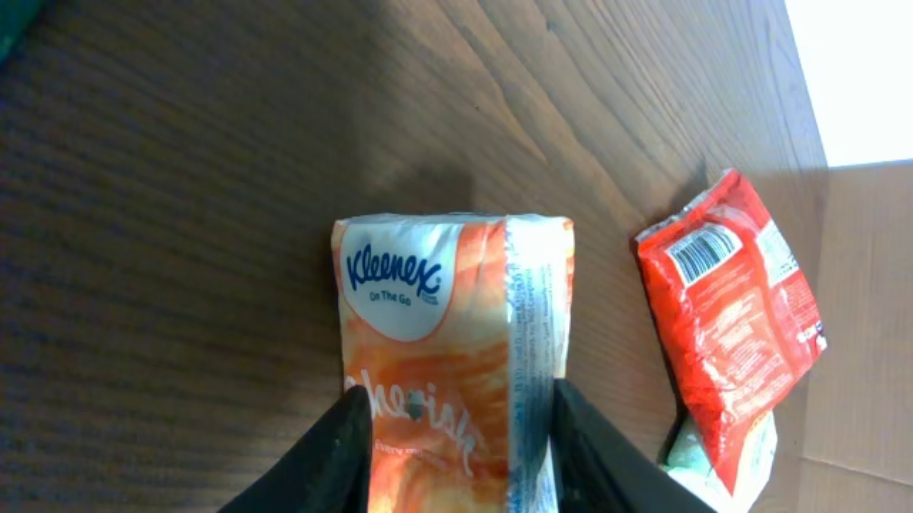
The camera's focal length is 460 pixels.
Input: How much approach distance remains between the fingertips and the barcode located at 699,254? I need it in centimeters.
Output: 14.0 centimeters
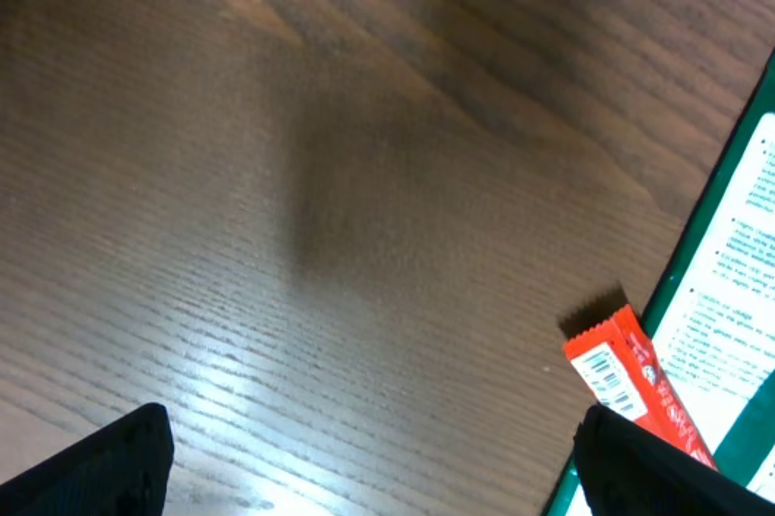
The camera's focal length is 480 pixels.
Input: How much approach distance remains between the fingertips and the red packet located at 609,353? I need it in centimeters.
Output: 8.5 centimeters
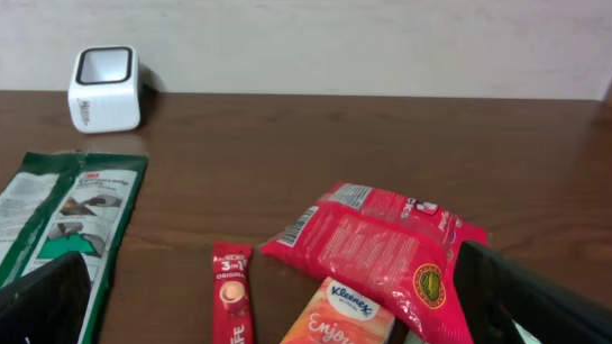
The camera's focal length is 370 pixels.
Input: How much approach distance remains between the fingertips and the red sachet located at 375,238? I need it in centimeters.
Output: 15.0 centimeters
